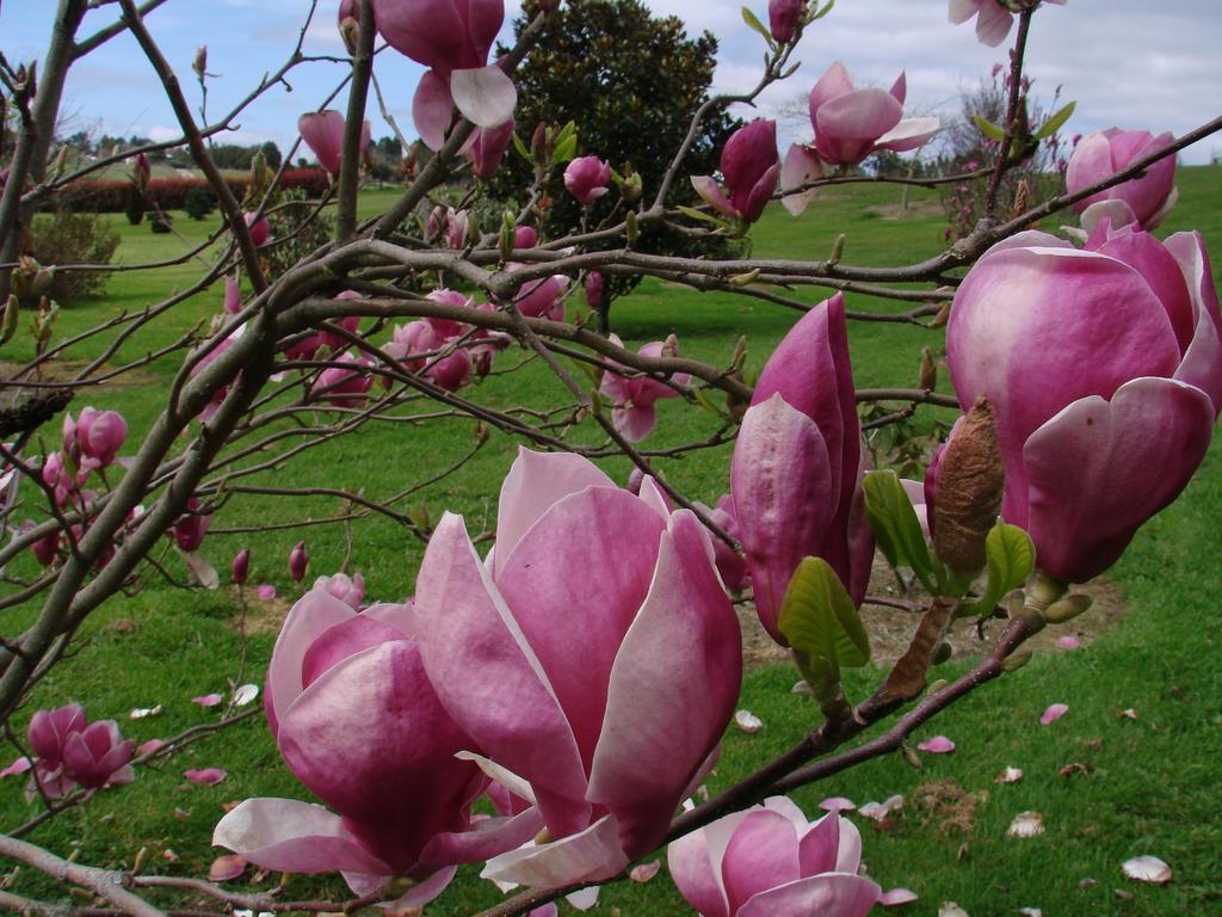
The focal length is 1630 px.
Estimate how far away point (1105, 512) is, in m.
0.390
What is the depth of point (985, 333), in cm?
39.6
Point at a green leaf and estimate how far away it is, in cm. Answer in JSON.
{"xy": [822, 616], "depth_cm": 38.0}
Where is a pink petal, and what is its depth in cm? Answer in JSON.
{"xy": [667, 689], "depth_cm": 36.1}
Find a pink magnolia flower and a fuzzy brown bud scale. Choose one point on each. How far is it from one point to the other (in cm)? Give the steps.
Pink magnolia flower: pixel (580, 659), depth ≈ 37.0 cm
Fuzzy brown bud scale: pixel (968, 492), depth ≈ 37.0 cm
Gap across the image ≈ 9.6 cm
Depth gap = 37.0 - 37.0 = 0.0 cm
Distance = √(gap across the image² + depth gap²) = √(9.6² + 0.0²) = 9.6 cm
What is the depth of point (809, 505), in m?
0.393
